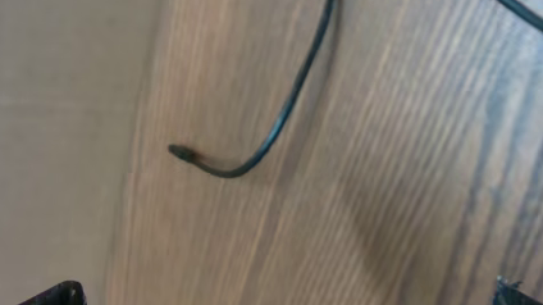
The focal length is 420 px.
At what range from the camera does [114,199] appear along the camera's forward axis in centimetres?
38.6

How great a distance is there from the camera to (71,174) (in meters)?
0.347

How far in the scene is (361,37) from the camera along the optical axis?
215 mm

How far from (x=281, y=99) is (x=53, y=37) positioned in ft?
0.548

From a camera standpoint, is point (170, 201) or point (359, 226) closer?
point (359, 226)

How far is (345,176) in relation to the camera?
22.6 centimetres

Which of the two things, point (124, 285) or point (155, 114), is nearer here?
point (155, 114)

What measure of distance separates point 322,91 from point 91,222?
0.259 meters

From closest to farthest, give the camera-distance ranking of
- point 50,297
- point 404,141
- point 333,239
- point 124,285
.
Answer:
point 50,297, point 404,141, point 333,239, point 124,285

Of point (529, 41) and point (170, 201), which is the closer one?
point (529, 41)

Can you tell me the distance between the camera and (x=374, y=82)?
212 millimetres

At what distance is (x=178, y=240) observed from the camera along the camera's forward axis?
0.332 meters

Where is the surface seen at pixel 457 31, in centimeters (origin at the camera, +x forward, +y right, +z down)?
(18.2, 8.4, -5.4)

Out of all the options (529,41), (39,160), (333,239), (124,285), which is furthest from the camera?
(124,285)

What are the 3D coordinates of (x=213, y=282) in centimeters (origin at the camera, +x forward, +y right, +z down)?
(30.5, -4.2, 9.5)

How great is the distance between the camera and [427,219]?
0.642 ft

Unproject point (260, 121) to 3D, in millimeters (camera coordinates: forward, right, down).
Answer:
(265, -7, -20)

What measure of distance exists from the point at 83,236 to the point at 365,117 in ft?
0.950

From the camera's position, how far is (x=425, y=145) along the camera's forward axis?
19.5cm

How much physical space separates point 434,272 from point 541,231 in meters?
0.051

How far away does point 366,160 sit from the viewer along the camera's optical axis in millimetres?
216

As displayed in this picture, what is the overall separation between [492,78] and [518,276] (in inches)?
3.35

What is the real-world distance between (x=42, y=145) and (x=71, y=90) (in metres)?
0.047
